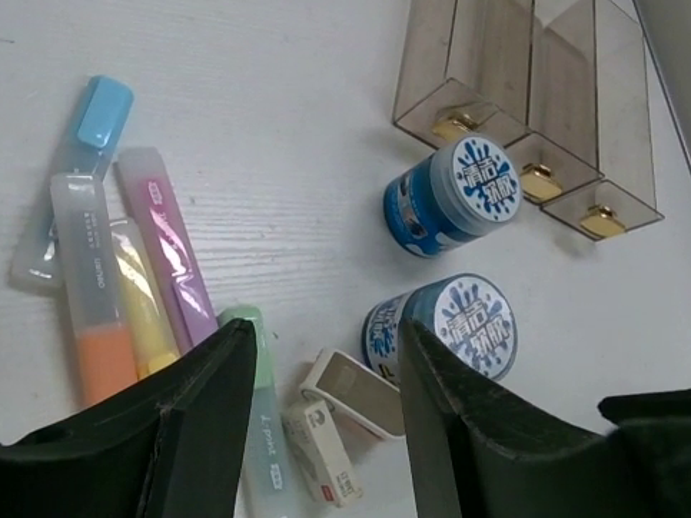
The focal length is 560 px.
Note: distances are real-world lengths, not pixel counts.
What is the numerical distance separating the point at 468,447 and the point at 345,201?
1.035 feet

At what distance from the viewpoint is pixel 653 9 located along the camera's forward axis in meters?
0.761

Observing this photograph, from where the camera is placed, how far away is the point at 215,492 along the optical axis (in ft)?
0.342

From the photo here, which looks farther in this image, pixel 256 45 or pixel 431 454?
pixel 256 45

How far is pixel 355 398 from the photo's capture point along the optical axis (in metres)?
0.300

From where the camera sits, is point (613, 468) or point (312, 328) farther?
point (312, 328)

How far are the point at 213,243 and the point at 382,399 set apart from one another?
0.128 metres

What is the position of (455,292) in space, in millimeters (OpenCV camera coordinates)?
(61, 19, 311)

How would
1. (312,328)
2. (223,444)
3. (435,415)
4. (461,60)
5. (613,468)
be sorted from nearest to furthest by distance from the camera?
1. (613,468)
2. (435,415)
3. (223,444)
4. (312,328)
5. (461,60)

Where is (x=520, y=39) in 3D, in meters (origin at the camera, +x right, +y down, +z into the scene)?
(0.170, -0.214, 0.545)

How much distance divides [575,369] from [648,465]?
0.461m

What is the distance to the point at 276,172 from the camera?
35.4 centimetres

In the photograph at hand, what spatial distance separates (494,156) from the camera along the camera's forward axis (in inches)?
14.33

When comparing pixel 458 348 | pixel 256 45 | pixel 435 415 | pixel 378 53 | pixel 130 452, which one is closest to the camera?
pixel 130 452

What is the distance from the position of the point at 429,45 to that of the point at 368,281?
185 mm

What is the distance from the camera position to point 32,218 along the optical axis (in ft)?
0.877

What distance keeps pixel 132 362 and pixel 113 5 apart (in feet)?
0.691

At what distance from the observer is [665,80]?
750mm

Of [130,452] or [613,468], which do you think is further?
[130,452]

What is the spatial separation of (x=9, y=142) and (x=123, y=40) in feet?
0.302

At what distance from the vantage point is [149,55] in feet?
1.084

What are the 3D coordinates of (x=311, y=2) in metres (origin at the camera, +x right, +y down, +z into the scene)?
(-0.025, -0.189, 0.413)

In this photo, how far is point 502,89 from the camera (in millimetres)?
505
